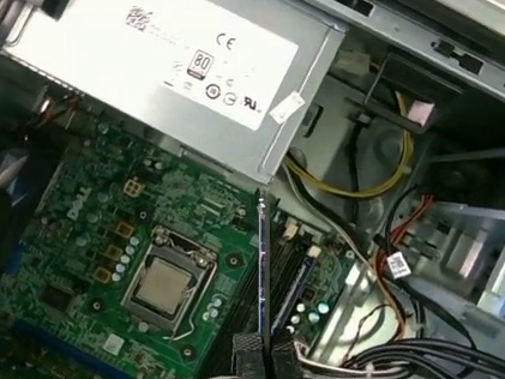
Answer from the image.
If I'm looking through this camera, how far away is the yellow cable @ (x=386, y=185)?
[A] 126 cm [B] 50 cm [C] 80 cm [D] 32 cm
D
